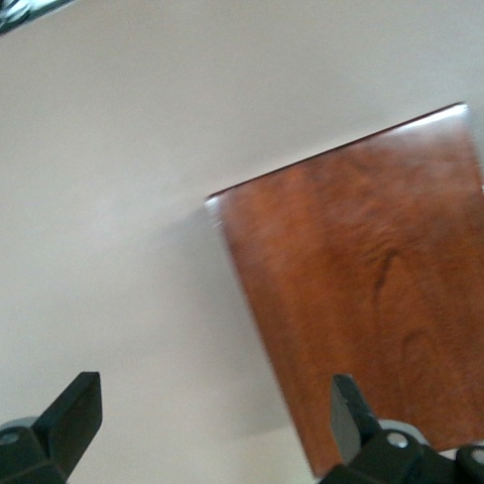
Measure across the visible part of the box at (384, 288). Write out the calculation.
True size ≈ 33.7 cm
Endpoints: (334, 151), (444, 450)
Size in pixels = √((444 − 334)² + (450 − 151)²) = 319 px
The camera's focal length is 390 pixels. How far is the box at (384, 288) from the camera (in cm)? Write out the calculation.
Distance from the camera = focal length × true size ÷ size in pixels = 390 × 33.7 ÷ 319 = 41.2 cm
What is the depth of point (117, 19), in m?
0.583
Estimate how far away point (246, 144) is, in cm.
59.3
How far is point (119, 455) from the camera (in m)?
0.718
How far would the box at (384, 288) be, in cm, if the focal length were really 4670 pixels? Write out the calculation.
Distance from the camera = focal length × true size ÷ size in pixels = 4670 × 33.7 ÷ 319 = 493.4 cm
